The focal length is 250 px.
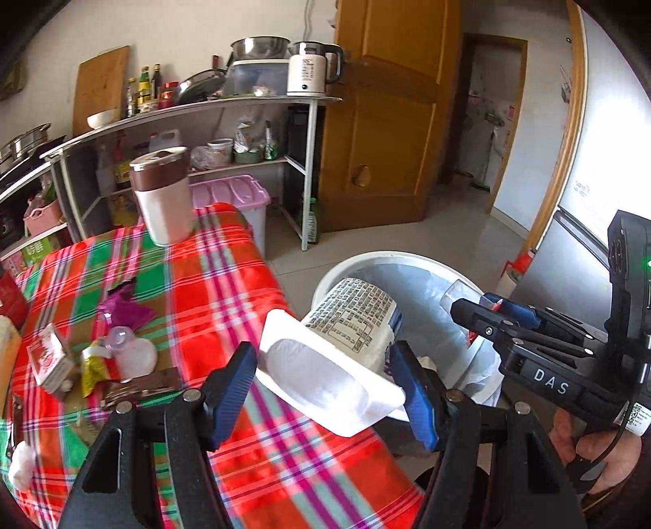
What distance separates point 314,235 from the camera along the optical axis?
47.71 inches

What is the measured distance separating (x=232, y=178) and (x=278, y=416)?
1.144 meters

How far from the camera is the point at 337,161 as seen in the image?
1.112 m

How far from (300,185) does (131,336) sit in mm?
1128

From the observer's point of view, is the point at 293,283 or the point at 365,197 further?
the point at 365,197

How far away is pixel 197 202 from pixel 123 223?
527 millimetres

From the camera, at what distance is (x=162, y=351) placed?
0.199 metres

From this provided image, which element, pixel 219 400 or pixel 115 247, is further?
pixel 115 247

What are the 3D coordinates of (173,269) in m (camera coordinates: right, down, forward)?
(-0.192, -0.013, 0.283)

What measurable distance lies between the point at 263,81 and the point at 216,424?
3.867 ft

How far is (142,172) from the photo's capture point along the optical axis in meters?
0.246

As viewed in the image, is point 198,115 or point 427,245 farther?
point 427,245

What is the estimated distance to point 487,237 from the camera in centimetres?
163.2

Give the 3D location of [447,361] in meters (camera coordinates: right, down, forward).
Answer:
(0.183, 0.118, 0.319)

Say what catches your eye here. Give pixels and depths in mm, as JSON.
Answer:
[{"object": "yogurt tub", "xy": [349, 321], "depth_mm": 106}]

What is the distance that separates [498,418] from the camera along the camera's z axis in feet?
0.202

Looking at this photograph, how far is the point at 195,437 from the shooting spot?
0.054m

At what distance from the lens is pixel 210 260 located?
1.004ft
